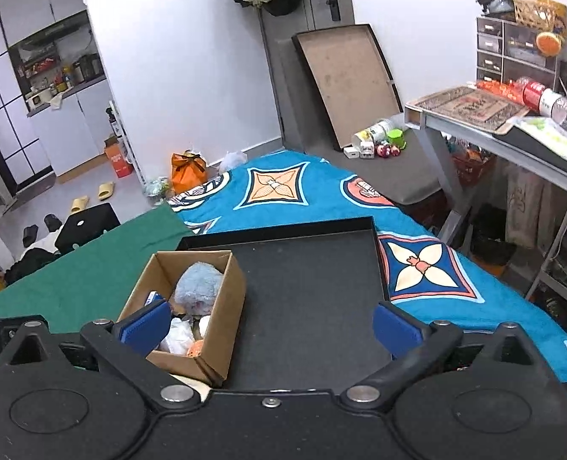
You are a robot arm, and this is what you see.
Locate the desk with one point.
<517, 134>
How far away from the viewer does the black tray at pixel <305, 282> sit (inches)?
21.2 inches
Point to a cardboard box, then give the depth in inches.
<228, 307>, 17.4 inches
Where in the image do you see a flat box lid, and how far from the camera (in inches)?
<347, 78>, 37.9 inches
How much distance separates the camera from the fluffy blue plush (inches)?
18.3 inches
